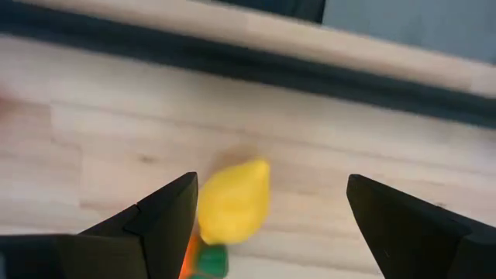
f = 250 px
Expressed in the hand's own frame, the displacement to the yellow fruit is 1.7 cm to the left, 2.4 cm down and 3.2 cm forward.
